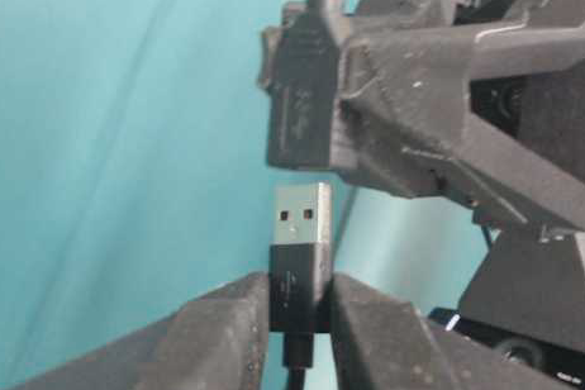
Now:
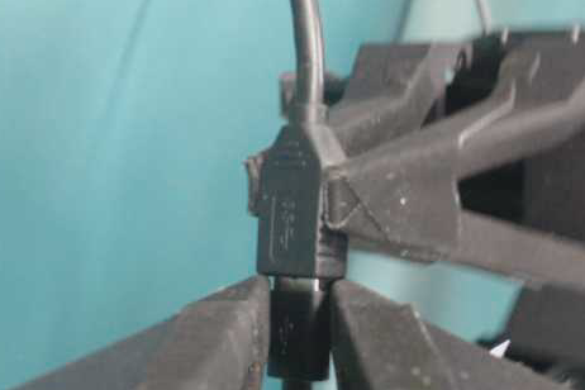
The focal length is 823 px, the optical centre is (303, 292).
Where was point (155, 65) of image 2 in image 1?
[127, 34]
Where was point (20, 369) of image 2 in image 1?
out of view
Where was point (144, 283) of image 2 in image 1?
[89, 248]
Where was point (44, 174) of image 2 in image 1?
[6, 125]
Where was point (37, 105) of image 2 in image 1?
[8, 55]
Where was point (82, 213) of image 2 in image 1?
[38, 170]
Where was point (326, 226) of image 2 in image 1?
moved
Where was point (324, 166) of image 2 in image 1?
moved
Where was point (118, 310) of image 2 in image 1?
[59, 273]
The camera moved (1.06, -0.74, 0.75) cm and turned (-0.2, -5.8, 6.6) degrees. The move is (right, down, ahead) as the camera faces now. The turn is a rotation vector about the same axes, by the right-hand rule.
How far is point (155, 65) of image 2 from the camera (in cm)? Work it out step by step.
Match in image 1: (127, 34)
Lens distortion: small
Corrected for the turn = (127, 34) rotated by (0.2, 5.8, -6.6) degrees = (184, 52)
Parallax in x = 184 - 155 = 29 px
Pixels from centre = 184 - 303 = -119 px
Depth = (focal length * move right - pixels from centre * move ahead) / parallax = (823 * 1.06 - (-119) * 0.75) / 29 = (872.38 - (-89.25)) / 29 = 961.63 / 29 = 33.2 cm
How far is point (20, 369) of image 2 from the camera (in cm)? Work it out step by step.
Match in image 1: out of view, so can't triangulate
Depth by eye ~ 30.4 cm
